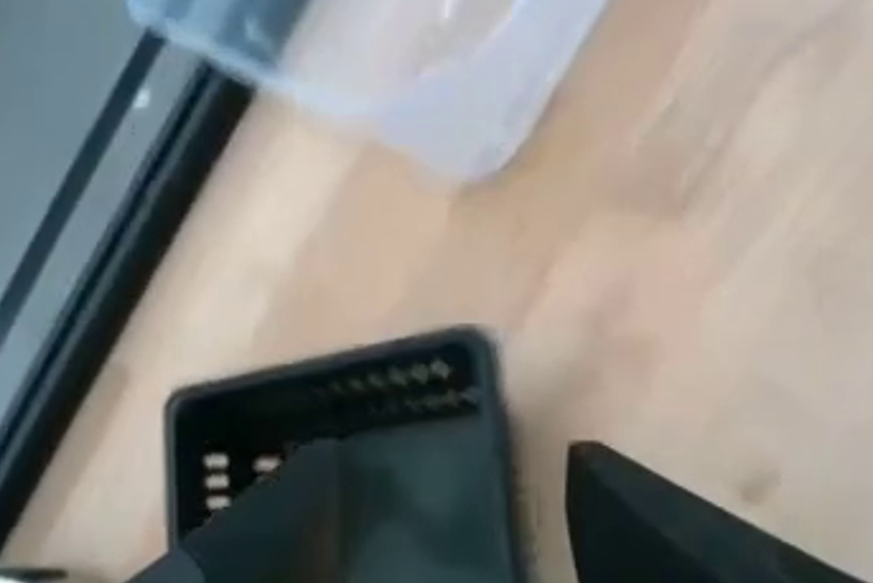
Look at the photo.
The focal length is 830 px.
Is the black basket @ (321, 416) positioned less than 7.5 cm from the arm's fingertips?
No.

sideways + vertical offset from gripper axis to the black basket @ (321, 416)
Left 3.1 cm, down 6.4 cm.

